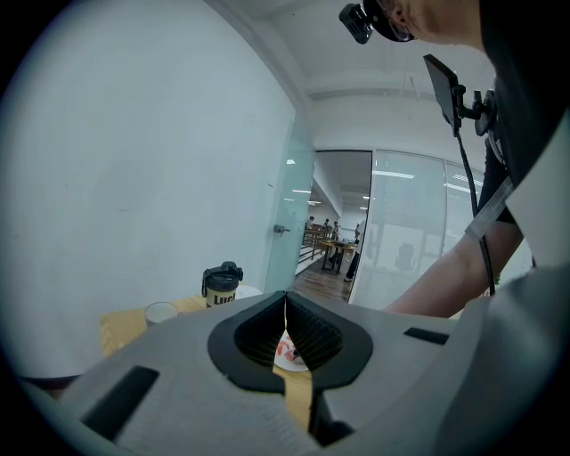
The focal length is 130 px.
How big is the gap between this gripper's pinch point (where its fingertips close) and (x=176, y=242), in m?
0.761

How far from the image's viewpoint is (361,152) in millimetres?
1803

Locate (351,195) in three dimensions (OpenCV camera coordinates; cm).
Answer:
(148.9, -68.6, 282.7)

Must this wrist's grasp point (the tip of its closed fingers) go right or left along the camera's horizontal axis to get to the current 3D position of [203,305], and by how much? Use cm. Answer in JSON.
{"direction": "left", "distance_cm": 30.5}

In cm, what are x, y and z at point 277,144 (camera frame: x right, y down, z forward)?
(-7.9, -80.8, 122.0)

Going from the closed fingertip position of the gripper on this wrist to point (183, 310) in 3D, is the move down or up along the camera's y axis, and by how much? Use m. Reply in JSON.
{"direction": "down", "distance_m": 0.236}

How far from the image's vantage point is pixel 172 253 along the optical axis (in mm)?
579

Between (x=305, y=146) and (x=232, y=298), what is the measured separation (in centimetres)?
189.2

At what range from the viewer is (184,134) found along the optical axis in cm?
51.7

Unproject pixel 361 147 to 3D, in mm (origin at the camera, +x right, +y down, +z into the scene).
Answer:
(1120, -1162, 1674)

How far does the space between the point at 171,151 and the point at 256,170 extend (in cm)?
64.2

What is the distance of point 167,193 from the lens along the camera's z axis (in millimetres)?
524

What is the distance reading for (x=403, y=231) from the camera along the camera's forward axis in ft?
4.662

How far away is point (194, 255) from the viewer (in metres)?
0.698

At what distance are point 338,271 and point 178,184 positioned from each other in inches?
140.18

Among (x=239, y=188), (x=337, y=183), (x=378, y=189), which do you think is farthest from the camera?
(x=337, y=183)

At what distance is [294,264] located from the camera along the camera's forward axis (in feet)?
6.108

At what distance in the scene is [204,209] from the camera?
0.722 meters

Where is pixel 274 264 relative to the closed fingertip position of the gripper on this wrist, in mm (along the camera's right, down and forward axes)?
(-118, 345, 1252)

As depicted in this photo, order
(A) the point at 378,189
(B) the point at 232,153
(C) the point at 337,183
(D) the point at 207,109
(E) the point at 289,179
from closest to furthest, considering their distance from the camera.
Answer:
(D) the point at 207,109, (B) the point at 232,153, (E) the point at 289,179, (A) the point at 378,189, (C) the point at 337,183

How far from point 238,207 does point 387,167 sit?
6.483ft

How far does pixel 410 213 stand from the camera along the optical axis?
1.383 meters

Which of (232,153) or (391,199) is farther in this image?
(391,199)

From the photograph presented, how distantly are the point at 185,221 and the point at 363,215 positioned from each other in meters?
3.310

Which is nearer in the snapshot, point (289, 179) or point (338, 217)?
point (289, 179)

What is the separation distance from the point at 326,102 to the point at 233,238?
2.783m

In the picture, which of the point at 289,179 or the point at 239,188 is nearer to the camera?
the point at 239,188
